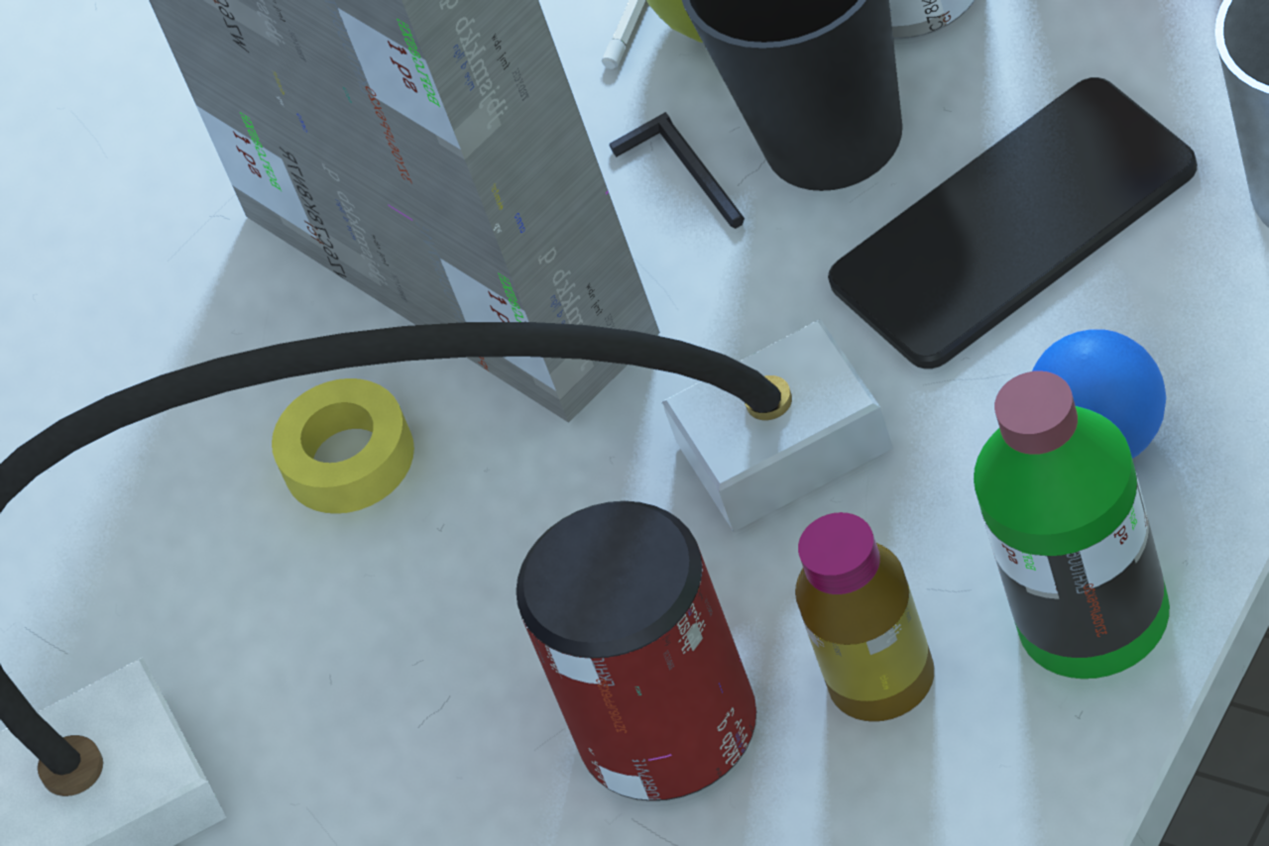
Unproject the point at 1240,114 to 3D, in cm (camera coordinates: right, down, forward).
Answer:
(24.8, -12.6, 219.1)

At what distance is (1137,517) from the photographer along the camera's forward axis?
2.076 m

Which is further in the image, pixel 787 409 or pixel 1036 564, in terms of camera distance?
pixel 787 409

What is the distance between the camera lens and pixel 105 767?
7.131ft

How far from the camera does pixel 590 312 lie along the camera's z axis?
2241mm

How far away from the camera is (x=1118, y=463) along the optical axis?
2.057 meters

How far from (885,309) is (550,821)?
27.2cm

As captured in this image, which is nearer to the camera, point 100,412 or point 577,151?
point 100,412

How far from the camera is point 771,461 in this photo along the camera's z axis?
2.190 meters

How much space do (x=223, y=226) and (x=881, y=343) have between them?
0.317 metres

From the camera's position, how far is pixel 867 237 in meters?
2.291

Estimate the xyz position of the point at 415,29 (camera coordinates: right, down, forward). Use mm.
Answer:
(-84, -152, 2071)

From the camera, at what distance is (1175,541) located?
2.158 m

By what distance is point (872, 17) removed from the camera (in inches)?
88.04

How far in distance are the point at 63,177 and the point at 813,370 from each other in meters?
0.401

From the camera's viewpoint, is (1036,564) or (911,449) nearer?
(1036,564)
